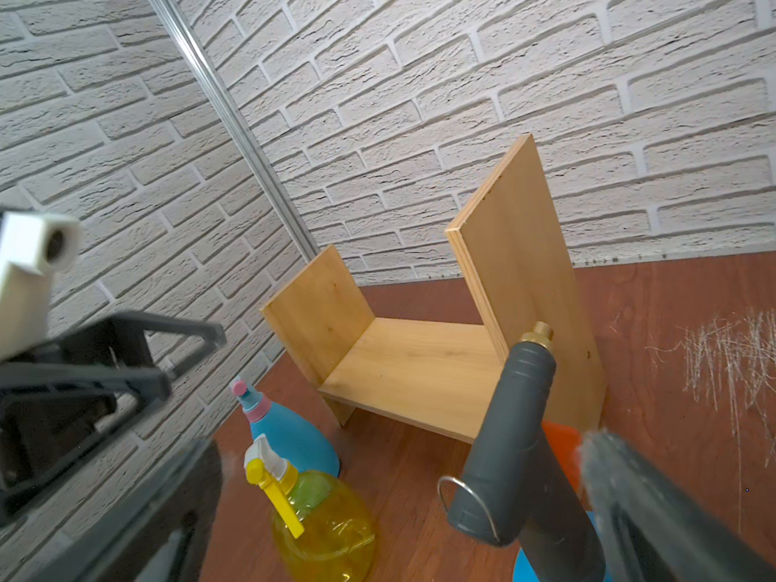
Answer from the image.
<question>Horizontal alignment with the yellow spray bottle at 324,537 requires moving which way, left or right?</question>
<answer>Looks like left.</answer>
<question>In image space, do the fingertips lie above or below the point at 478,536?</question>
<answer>The fingertips appear above the point at 478,536 in the 2D image.</answer>
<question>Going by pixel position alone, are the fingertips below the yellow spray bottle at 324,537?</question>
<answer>No.</answer>
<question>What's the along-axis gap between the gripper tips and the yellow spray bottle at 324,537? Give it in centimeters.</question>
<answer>The yellow spray bottle at 324,537: 15.9 centimeters.</answer>
